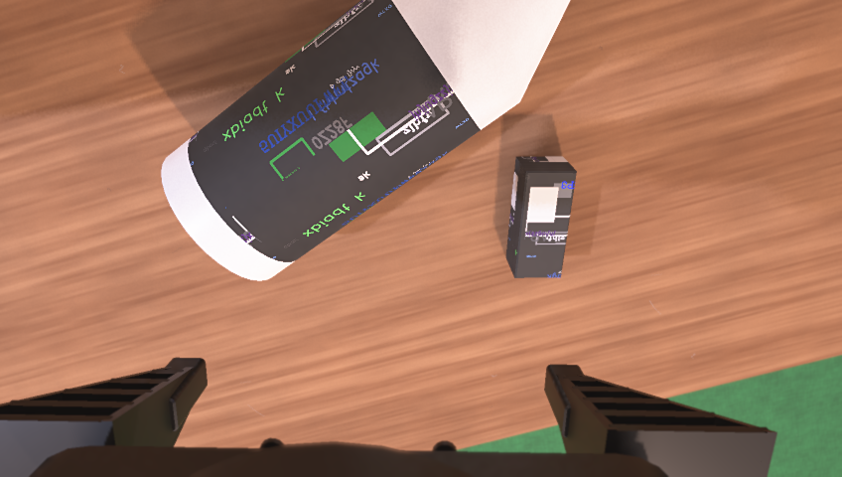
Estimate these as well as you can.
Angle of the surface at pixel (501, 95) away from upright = 50°
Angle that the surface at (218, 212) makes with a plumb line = 78°
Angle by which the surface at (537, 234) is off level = 0°
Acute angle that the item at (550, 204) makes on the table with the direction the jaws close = 90°
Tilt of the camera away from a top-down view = 26°
